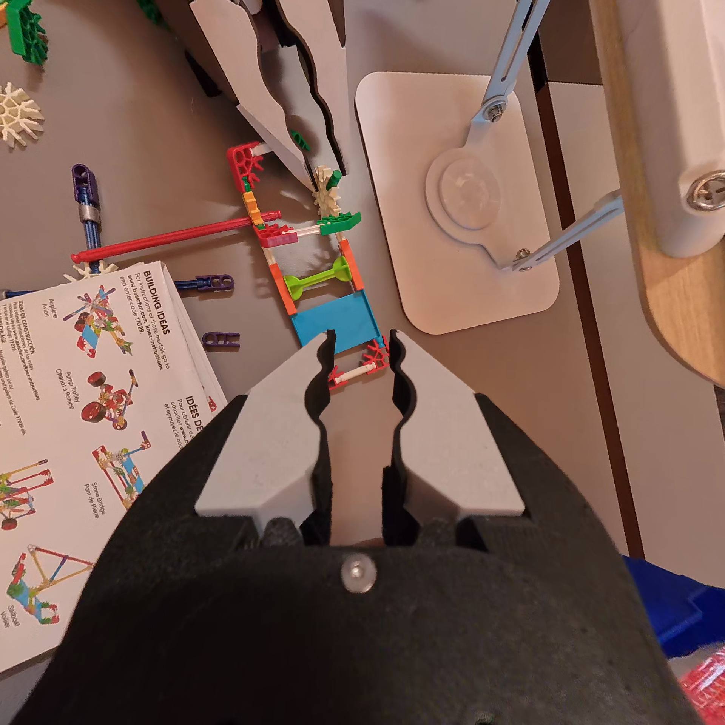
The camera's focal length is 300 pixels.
The nearer to the camera, of the spot at pixel (389,255) and the spot at pixel (718,60), is the spot at pixel (718,60).
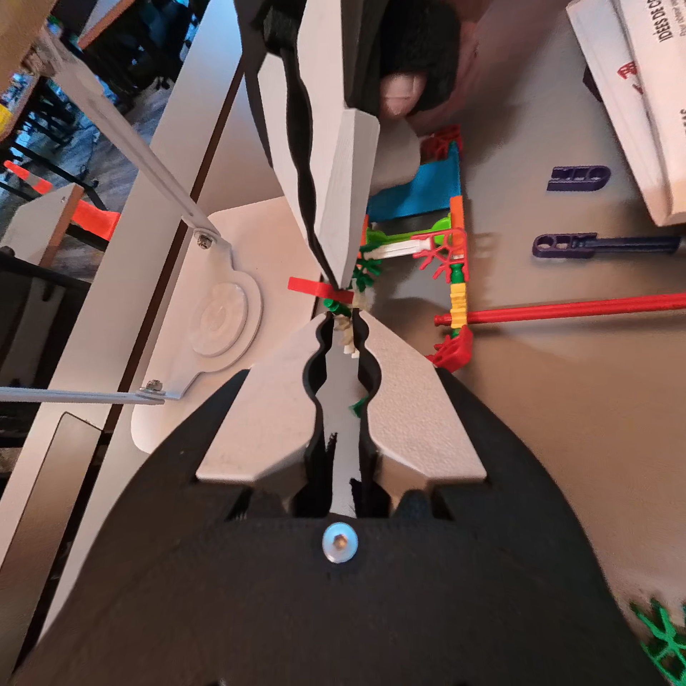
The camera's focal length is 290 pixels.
The nearer to the camera, of the spot at pixel (648,344) and the spot at pixel (96,258), is the spot at pixel (648,344).
